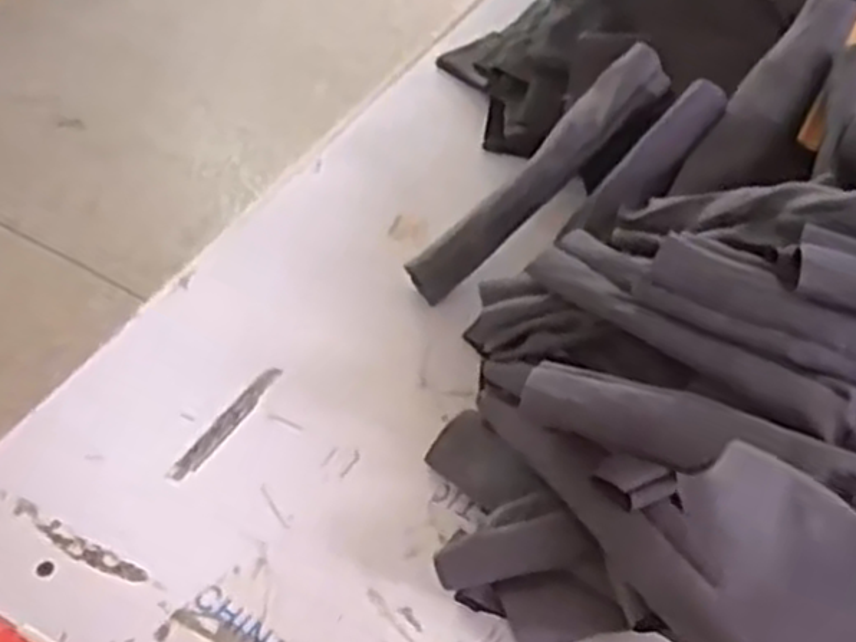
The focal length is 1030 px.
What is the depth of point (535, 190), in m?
0.572
